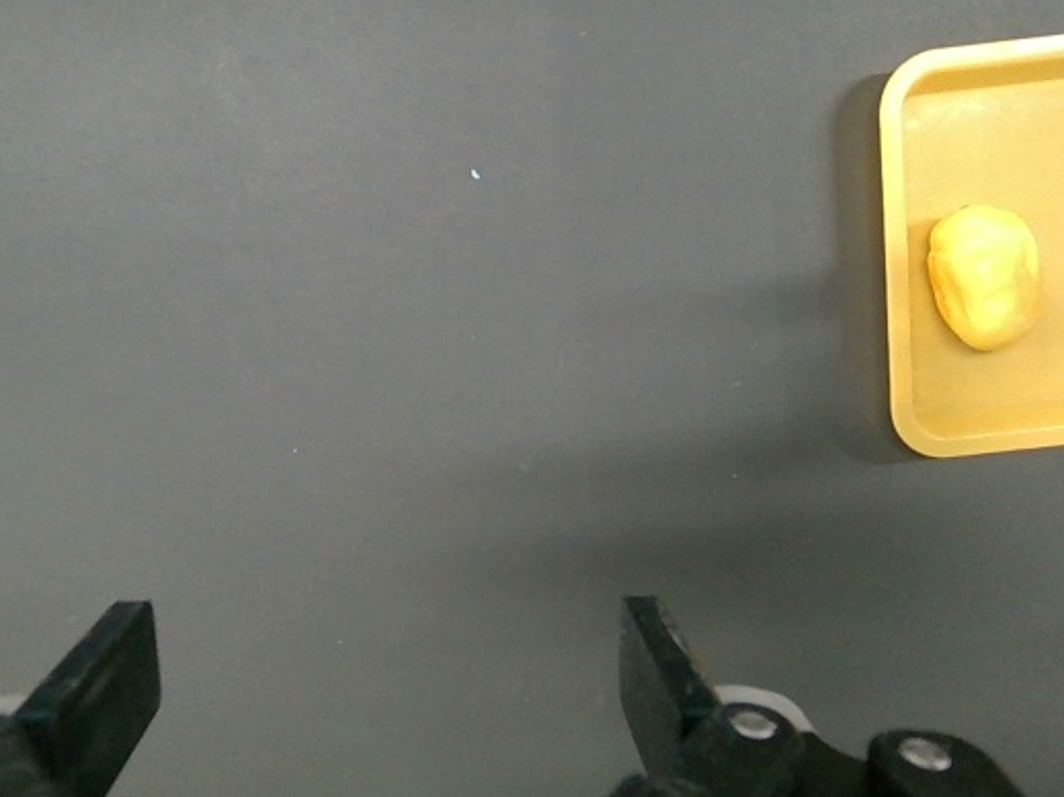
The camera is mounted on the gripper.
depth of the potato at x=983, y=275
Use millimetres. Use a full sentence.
The estimated depth of the potato at x=983, y=275 from the camera is 489 millimetres.
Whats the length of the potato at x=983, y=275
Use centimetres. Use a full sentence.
The estimated length of the potato at x=983, y=275 is 9.3 centimetres.
